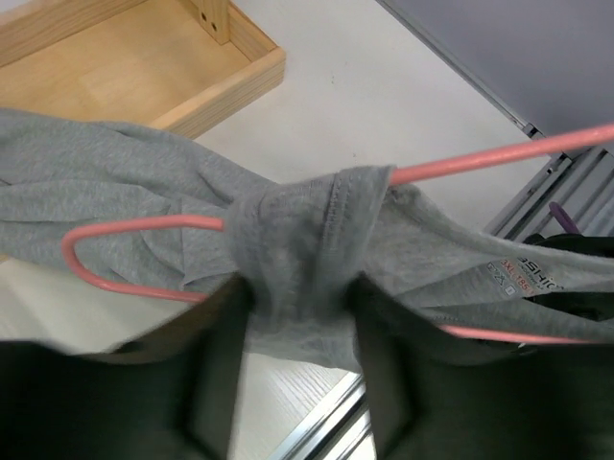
the spot at pixel (286, 34) to the spot at pixel (53, 51) straight line (centimeters): 31.4
deeper of the spot at pixel (390, 24) and the spot at pixel (325, 328): spot at pixel (390, 24)
the spot at pixel (253, 242) depth value (centimeters): 12.3
the spot at pixel (53, 51) z-depth (centimeters): 48.0
the spot at pixel (549, 300) depth (from camera) (centimeters): 33.1
spatial distance the spot at pixel (388, 137) to the spot at pixel (253, 242) (centimeters): 43.8
